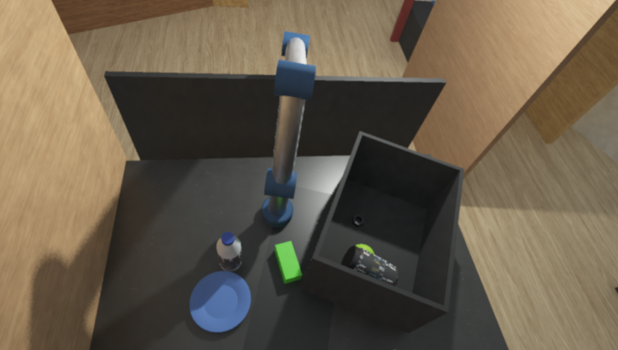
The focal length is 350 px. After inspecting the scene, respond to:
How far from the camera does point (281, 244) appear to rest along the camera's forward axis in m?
0.95

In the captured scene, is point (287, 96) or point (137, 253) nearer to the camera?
point (287, 96)

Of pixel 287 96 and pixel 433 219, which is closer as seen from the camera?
pixel 287 96

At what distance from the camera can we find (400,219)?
1085 millimetres

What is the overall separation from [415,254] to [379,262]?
0.725ft

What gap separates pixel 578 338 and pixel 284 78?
6.159 feet

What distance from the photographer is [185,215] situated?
999 millimetres

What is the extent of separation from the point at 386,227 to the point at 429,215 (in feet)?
0.45

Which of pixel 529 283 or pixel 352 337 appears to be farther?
pixel 529 283

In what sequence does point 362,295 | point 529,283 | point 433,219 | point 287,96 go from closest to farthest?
point 287,96 < point 362,295 < point 433,219 < point 529,283

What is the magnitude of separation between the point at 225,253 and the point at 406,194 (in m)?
0.58

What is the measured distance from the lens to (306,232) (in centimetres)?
101.9

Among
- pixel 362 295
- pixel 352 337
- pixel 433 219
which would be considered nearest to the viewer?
pixel 362 295

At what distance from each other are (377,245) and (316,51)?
1922 millimetres

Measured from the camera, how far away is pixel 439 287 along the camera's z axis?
0.78 meters

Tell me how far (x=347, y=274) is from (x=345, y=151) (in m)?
0.74

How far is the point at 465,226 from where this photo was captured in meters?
1.90

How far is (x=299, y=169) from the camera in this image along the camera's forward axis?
3.753 feet

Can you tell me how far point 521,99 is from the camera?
134.0cm

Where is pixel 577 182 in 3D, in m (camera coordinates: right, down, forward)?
(1.684, 0.045, 2.202)

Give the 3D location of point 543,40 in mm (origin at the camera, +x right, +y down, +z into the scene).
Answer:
(825, -471, 1233)

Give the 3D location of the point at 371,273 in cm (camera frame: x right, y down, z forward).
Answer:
(14.8, 23.5, 83.5)

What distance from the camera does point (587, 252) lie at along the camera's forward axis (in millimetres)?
1914
